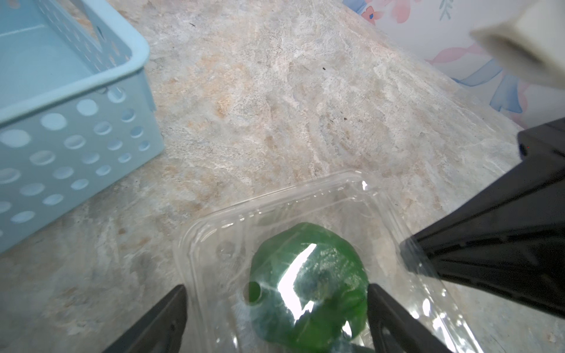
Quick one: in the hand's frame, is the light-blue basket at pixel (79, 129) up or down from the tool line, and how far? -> up 6.2 centimeters
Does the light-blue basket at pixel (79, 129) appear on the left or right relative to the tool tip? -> left
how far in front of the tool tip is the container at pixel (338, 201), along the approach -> 10.9 centimeters
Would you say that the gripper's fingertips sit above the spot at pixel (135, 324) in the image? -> yes
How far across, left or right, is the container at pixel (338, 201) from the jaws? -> right 6.1 centimeters
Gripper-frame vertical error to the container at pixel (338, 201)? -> down 2.3 centimeters
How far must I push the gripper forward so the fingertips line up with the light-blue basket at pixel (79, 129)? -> 4.6 centimeters
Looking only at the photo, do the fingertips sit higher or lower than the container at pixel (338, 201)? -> lower
